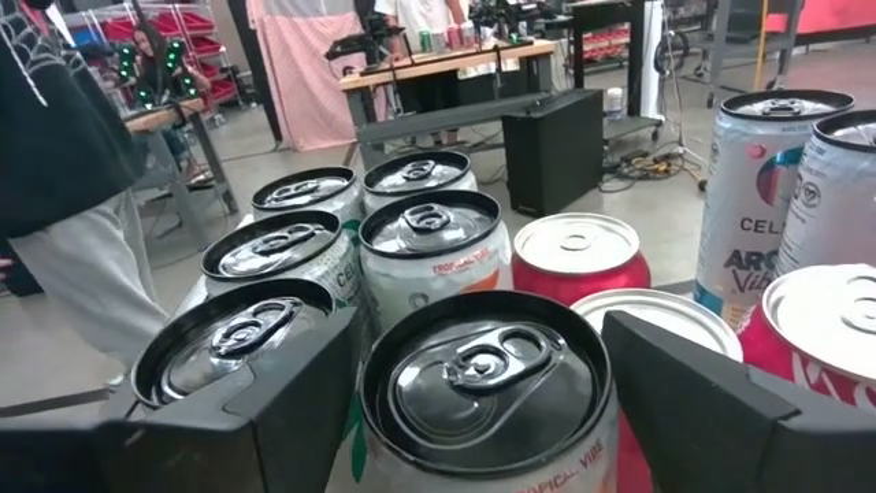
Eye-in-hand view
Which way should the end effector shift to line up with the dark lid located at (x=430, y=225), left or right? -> Left
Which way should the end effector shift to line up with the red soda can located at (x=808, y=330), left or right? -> Right
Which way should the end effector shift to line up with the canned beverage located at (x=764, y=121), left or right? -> Right
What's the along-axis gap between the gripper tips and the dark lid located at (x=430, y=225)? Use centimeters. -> Approximately 6.0 centimeters
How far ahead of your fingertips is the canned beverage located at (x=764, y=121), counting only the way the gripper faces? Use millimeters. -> Approximately 120 millimeters
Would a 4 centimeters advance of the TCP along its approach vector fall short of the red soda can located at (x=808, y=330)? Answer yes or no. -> No
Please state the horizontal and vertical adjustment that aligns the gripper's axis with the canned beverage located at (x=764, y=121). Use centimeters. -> 14.2 centimeters to the right and 4.2 centimeters up
